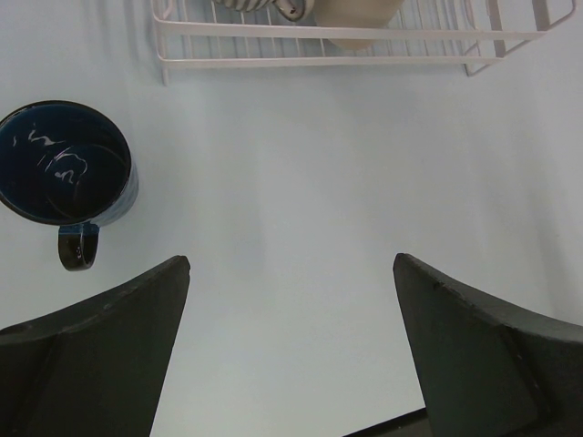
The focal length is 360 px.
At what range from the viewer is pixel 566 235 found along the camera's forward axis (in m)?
0.499

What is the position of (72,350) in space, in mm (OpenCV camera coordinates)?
(-46, 27, 72)

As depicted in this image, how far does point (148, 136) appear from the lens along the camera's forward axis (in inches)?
13.54

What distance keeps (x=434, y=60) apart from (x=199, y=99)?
0.283 metres

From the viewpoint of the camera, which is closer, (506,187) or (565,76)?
(506,187)

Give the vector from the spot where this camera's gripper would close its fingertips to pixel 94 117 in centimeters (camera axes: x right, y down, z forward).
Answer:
(-14.5, -9.4, 10.9)

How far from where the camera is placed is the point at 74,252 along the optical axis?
0.825ft

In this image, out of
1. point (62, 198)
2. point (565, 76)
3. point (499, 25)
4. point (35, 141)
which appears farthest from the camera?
point (565, 76)

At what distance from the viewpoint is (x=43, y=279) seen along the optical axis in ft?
1.006

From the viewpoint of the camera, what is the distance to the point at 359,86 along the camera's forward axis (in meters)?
0.420

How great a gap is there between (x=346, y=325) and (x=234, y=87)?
0.924 ft

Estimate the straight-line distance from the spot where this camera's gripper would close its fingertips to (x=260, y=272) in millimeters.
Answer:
221

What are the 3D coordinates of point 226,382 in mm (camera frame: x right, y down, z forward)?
(-67, 157, 345)

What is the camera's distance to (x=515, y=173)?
480 mm

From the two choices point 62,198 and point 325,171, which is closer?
point 62,198

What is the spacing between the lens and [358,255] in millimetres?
399

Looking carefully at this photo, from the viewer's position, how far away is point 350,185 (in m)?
0.404

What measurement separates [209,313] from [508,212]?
401 mm

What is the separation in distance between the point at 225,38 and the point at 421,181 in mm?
276

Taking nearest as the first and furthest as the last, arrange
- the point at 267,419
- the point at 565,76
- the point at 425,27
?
the point at 267,419, the point at 425,27, the point at 565,76

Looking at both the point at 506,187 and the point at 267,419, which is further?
the point at 506,187

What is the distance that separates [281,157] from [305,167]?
0.030m

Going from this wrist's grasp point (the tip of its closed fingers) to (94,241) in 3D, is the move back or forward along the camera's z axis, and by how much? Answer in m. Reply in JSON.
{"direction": "forward", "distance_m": 0.140}

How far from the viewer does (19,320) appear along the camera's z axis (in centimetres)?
29.9

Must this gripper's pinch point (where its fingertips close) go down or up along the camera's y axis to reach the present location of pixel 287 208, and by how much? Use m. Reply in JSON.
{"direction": "up", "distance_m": 0.032}

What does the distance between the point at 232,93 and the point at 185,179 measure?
4.14 inches

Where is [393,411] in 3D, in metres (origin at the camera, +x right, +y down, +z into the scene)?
(0.111, 0.213, 0.396)
